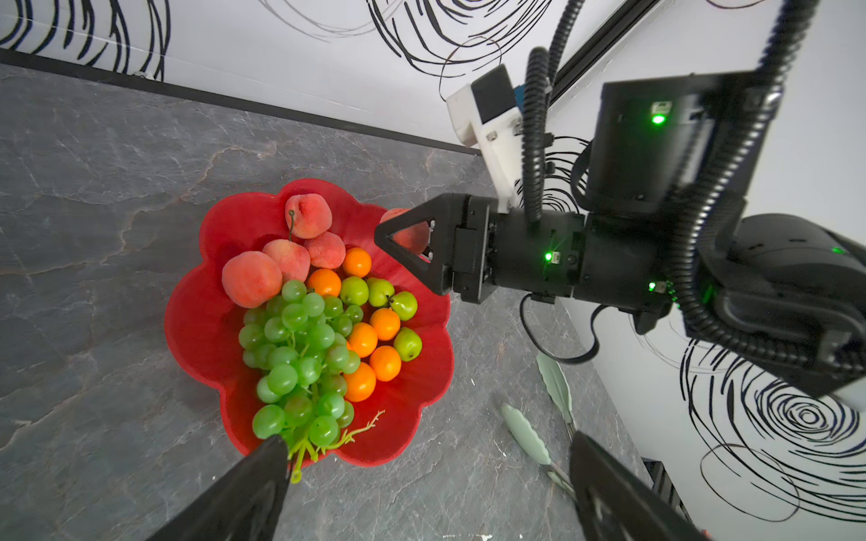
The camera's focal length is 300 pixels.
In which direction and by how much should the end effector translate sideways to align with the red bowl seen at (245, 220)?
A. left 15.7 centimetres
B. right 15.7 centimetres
A. left 15.7 centimetres
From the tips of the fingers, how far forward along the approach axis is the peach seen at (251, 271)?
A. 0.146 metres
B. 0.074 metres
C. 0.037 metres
A. 0.146 metres
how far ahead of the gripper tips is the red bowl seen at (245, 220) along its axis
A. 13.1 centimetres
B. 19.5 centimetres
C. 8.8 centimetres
B. 19.5 centimetres
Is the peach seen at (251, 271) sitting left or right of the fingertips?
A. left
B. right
A. left
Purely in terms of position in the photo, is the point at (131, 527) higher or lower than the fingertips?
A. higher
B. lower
B. lower
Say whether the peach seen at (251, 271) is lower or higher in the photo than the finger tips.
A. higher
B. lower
A. higher
